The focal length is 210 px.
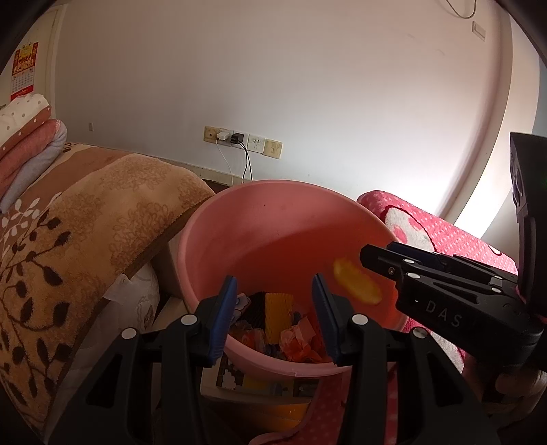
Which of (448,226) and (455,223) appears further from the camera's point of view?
(455,223)

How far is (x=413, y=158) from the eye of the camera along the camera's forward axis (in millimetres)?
802

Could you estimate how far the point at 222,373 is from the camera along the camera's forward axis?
26.8cm

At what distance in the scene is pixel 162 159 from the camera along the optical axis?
1.19m

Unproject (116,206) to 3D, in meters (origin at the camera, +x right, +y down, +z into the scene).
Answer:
(-0.180, -0.022, 0.191)

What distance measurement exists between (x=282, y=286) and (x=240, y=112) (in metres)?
0.88

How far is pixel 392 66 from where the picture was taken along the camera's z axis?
586 millimetres

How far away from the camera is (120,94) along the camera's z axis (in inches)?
37.12

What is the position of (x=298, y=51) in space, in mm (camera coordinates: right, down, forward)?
(105, -743, 663)

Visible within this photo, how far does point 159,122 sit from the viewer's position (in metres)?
1.03

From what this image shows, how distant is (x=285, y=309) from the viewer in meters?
0.30

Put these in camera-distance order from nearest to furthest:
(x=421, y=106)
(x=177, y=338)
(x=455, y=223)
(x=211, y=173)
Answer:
(x=177, y=338)
(x=421, y=106)
(x=455, y=223)
(x=211, y=173)

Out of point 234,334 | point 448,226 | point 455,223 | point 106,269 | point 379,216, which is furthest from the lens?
point 455,223

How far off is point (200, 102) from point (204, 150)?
27.3 centimetres

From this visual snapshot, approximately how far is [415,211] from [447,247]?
0.09 m

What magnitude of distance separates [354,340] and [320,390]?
0.24 meters

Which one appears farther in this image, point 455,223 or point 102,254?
point 455,223

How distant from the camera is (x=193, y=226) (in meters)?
0.18

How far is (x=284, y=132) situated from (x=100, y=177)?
852mm

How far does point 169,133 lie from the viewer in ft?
3.49

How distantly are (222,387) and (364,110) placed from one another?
1.02 m

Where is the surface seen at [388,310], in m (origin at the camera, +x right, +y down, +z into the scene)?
(0.110, 0.081, 0.169)

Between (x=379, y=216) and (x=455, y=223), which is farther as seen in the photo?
(x=455, y=223)
